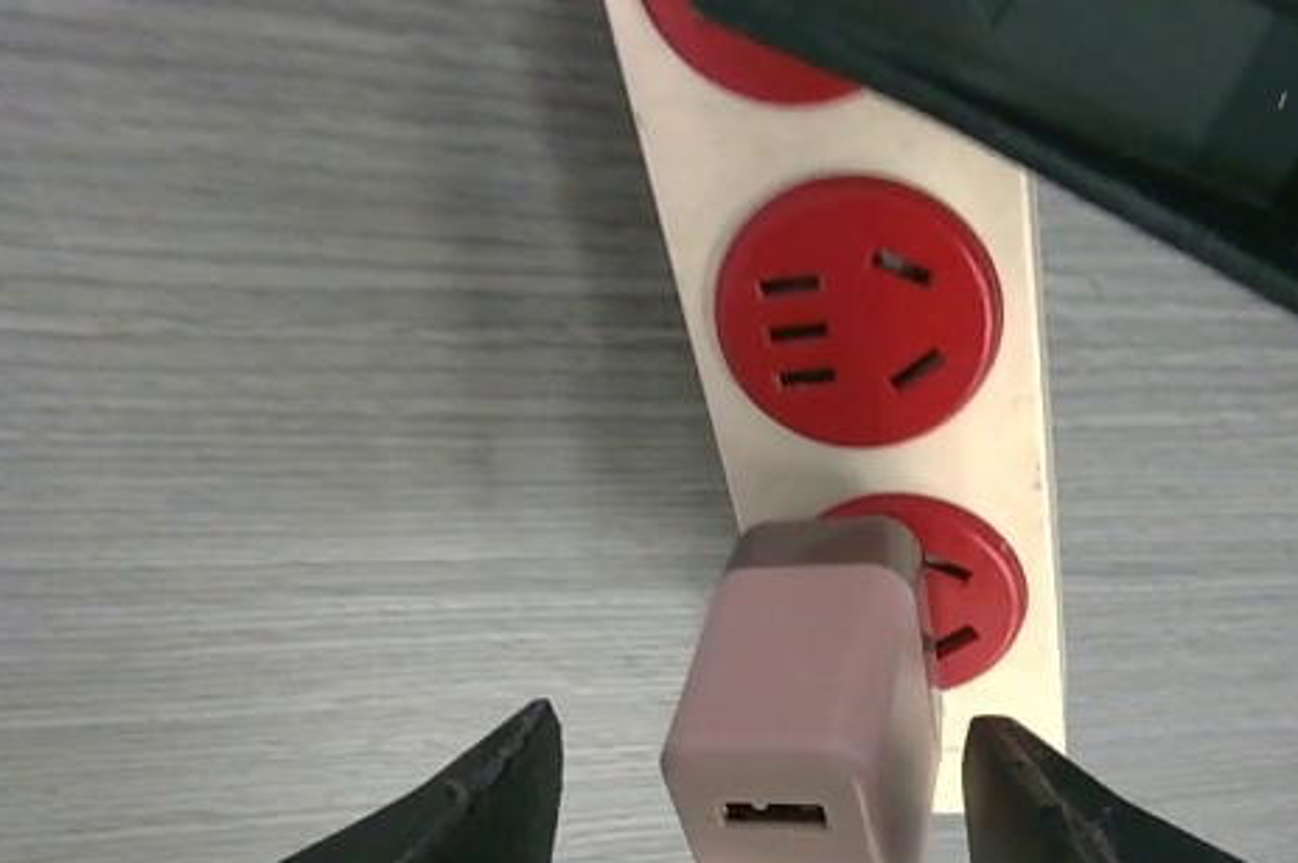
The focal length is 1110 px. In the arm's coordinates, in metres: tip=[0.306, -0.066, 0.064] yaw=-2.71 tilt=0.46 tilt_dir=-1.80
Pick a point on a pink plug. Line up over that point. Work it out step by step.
Pink plug: at (800, 755)
Going straight down, the gripper lands at: (771, 723)
Gap right in the picture ≈ -0.005 m (measured parallel to the ground, though from here the point appears right of the landing spot)
Gap up in the picture ≈ 0.018 m (measured parallel to the ground, though from here the point appears below the landing spot)
Picture right, in the arm's axes = (cos(yaw), sin(yaw)) = (cos(-2.71), sin(-2.71)) = (-0.908, -0.418)
Picture up, in the arm's axes = (-sin(yaw), cos(yaw)) = (0.418, -0.908)
Move = gap right · picture right + gap up · picture up = -0.005 · (-0.908, -0.418) + 0.018 · (0.418, -0.908) = (0.012, -0.014) m
Target = tip + move = (0.306, -0.066) + (0.012, -0.014) = (0.318, -0.080) m
Length of the move = √(0.012² + (-0.014)²) = 0.018 m
Lined up before moving (within 0.02 m)? 0.018 < 0.02, so yes
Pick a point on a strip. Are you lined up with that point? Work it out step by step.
Strip: at (688, 222)
Going straight down, the gripper lands at: (771, 723)
Gap right in the picture ≈ -0.005 m
Gap up in the picture ≈ 0.063 m
Picture right, in the arm's axes = (cos(yaw), sin(yaw)) = (cos(-2.71), sin(-2.71)) = (-0.908, -0.418)
Picture up, in the arm's axes = (-sin(yaw), cos(yaw)) = (0.418, -0.908)
Move = gap right · picture right + gap up · picture up = -0.005 · (-0.908, -0.418) + 0.063 · (0.418, -0.908) = (0.031, -0.055) m
Target = tip + move = (0.306, -0.066) + (0.031, -0.055) = (0.337, -0.121) m
Length of the move = √(0.031² + (-0.055)²) = 0.063 m
Lined up (within 0.02 m)? 0.063 ≥ 0.02, so no
